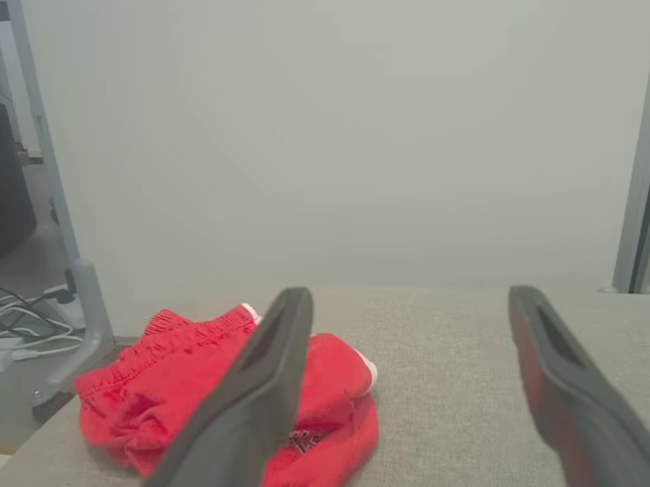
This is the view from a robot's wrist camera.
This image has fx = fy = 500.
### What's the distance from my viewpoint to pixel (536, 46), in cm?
Roughly 67 cm from the viewpoint.

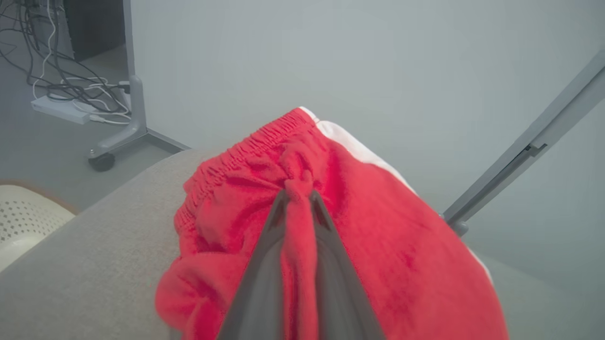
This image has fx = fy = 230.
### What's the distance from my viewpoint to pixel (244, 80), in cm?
Roughly 60 cm from the viewpoint.

